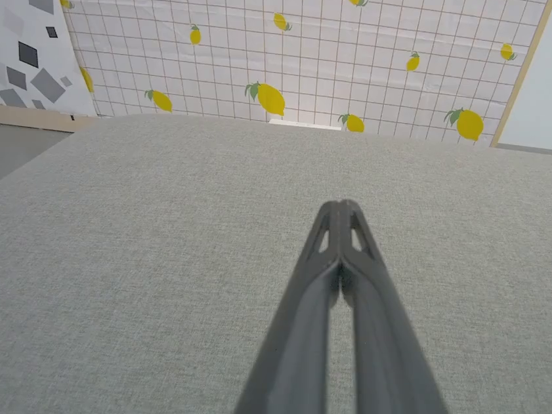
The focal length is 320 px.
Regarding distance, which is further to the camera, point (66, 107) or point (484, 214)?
point (66, 107)

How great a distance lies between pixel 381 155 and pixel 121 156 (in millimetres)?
297

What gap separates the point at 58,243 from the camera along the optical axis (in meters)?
0.279

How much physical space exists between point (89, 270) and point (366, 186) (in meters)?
0.242

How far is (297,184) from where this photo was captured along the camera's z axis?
0.320 metres

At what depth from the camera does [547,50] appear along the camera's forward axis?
0.796m

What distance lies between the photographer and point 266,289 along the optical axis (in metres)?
0.230

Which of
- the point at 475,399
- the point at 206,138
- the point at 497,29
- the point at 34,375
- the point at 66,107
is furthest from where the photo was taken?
the point at 66,107

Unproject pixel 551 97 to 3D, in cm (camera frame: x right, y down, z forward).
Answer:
(88.5, -35.3, 87.2)

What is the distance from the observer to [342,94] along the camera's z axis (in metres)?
0.880

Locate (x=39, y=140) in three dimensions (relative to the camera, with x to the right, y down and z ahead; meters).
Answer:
(-0.792, -0.228, 1.176)

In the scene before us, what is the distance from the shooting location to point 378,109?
88.1 centimetres

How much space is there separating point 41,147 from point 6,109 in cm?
21.8

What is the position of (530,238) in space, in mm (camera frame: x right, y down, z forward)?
(223, 29, 250)

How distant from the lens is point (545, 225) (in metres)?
0.263

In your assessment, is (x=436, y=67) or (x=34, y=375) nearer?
(x=34, y=375)

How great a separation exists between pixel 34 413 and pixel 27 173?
27.9 centimetres

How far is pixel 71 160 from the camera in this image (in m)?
0.385

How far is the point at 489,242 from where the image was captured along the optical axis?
0.248 metres

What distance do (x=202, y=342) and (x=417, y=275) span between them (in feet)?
0.500

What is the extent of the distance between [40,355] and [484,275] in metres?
0.296

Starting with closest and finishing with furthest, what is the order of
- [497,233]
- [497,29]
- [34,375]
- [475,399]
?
[475,399]
[34,375]
[497,233]
[497,29]

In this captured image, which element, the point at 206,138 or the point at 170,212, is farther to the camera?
the point at 206,138
